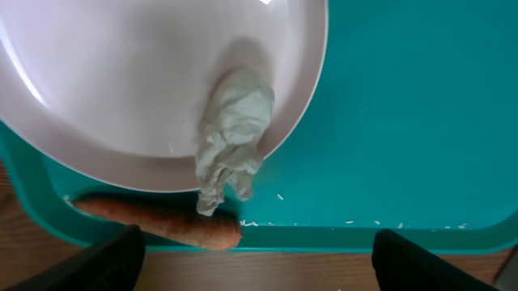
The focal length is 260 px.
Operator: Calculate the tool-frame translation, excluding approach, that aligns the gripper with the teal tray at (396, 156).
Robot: 4.1 inches to the right / 0.9 inches down.
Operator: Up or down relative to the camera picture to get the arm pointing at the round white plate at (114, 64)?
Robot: Up.
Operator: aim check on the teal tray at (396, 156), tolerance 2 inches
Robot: No.
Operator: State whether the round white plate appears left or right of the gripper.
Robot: Left.
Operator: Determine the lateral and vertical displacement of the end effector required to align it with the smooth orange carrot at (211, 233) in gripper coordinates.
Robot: 1.4 inches to the left / 2.7 inches down.
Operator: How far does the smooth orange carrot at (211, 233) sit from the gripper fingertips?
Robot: Approx. 4.2 inches.
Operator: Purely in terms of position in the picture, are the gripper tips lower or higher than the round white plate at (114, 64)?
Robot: Lower.
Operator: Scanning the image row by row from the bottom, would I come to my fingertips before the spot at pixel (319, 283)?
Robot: No.
